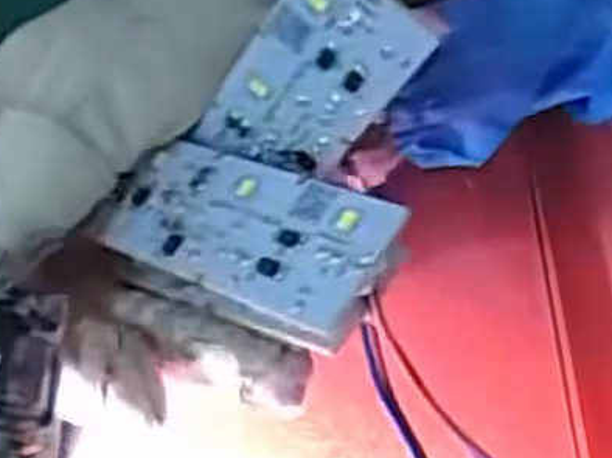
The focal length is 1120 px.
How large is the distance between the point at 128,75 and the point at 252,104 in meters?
0.023

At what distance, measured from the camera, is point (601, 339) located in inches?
10.36

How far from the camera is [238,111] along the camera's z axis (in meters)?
0.203

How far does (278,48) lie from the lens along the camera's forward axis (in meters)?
0.188

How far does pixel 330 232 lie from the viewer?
0.583 ft

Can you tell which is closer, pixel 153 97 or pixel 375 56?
pixel 375 56

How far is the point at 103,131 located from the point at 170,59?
0.061ft

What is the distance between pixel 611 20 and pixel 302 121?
4.50 inches

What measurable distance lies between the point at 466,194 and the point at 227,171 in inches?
4.52

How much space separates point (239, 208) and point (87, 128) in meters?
0.032

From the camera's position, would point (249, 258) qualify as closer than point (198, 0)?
Yes

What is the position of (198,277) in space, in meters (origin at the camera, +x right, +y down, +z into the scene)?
(-0.018, 0.008, 0.188)

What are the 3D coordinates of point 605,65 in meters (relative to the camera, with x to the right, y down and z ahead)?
(0.076, -0.042, 0.282)

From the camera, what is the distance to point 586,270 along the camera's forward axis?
0.277 meters

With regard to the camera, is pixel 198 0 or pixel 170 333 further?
pixel 198 0

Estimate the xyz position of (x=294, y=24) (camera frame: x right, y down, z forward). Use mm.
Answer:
(-2, -34, 183)

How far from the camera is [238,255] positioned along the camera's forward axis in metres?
0.185

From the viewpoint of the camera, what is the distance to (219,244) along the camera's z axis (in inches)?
7.40

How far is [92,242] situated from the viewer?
0.681 feet

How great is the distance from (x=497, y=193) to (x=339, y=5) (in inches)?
5.27

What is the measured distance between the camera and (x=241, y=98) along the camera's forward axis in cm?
20.0
